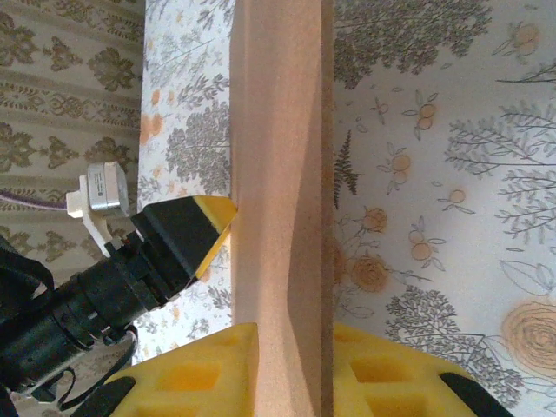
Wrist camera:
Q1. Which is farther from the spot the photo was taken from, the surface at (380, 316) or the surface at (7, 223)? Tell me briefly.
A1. The surface at (7, 223), by depth.

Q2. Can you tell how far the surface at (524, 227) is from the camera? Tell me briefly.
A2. Looks like 18.4 centimetres.

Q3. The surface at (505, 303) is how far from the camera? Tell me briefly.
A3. Roughly 19.0 centimetres.

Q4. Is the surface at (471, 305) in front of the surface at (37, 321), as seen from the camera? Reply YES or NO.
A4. YES

